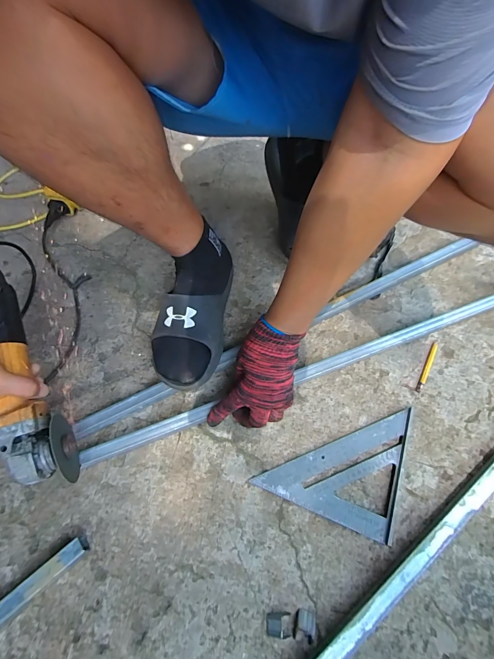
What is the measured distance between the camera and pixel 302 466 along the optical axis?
0.437 meters

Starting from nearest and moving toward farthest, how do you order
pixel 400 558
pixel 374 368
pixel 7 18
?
pixel 7 18
pixel 400 558
pixel 374 368

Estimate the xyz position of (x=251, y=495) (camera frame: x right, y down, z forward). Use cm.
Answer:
(0.6, 21.8, 42.4)

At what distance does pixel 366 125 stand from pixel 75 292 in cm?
54.9

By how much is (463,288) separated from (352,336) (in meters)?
0.230

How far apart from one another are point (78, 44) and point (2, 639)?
56.4cm

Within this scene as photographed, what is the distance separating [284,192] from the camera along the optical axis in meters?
0.580

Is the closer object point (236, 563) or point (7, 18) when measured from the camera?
point (7, 18)

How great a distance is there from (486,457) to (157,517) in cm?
44.3

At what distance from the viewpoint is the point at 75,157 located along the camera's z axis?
25.5 cm

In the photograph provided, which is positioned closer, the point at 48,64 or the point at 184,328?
the point at 48,64

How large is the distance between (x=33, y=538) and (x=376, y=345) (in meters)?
0.537

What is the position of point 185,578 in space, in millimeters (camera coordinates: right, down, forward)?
(-73, 293, 381)

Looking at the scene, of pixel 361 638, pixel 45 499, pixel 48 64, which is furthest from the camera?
pixel 45 499

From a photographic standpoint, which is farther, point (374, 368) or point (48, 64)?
point (374, 368)

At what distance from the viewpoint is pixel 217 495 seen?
426 millimetres

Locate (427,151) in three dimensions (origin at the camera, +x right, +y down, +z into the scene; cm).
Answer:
(12.8, -12.6, 22.9)

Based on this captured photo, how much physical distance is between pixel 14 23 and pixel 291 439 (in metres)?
0.468

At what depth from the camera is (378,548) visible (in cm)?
39.0

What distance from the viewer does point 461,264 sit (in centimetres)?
60.6

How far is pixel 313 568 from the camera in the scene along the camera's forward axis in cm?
38.2

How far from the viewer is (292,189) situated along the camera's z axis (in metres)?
0.545

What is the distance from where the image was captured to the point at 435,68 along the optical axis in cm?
18.4
